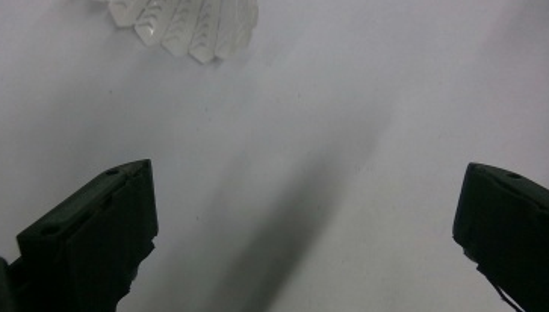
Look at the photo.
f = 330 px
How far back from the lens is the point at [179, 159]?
About 13.6 centimeters from the camera.
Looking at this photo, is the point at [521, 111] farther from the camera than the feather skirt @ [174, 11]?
yep
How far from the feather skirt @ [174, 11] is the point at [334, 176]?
approx 9.9 centimeters
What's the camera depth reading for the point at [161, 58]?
The point at [161, 58] sits about 13.9 centimeters away.
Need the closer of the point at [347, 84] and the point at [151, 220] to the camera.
The point at [151, 220] is closer to the camera.
